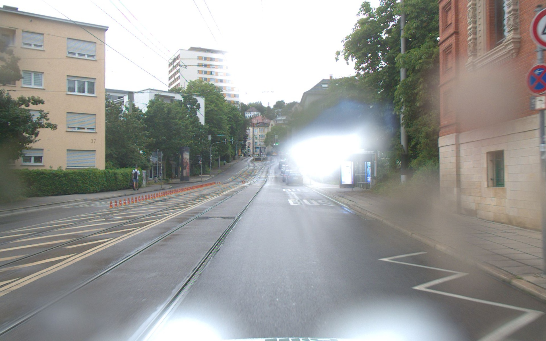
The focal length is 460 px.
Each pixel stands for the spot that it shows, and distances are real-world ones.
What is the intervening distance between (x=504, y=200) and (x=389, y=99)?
16061 millimetres

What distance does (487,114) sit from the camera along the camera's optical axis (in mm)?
13496

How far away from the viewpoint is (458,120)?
15.4 m

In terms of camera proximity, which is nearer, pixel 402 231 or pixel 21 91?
pixel 402 231

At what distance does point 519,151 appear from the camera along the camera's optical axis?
11.7m

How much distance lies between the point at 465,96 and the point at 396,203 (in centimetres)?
610

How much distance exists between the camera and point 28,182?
29255 mm

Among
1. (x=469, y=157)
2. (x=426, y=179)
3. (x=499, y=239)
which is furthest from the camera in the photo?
(x=426, y=179)

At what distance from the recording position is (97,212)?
18.3m

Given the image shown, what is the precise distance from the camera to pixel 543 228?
10589 mm

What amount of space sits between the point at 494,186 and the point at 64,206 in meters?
19.7

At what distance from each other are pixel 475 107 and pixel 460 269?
325 inches

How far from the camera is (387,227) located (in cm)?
1299

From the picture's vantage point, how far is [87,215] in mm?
16711

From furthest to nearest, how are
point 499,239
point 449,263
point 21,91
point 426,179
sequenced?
point 21,91 > point 426,179 > point 499,239 > point 449,263

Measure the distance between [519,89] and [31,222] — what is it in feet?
48.4

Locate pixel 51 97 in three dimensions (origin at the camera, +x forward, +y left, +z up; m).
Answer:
(34.89, 17.14, 5.12)

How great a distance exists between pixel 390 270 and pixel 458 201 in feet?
30.0

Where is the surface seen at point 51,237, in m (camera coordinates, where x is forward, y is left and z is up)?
(10.88, 5.36, -1.58)

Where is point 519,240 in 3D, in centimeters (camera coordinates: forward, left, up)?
(952, -501, -145)

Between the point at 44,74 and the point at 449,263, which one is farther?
the point at 44,74

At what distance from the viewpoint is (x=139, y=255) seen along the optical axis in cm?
836

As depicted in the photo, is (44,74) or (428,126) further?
(44,74)
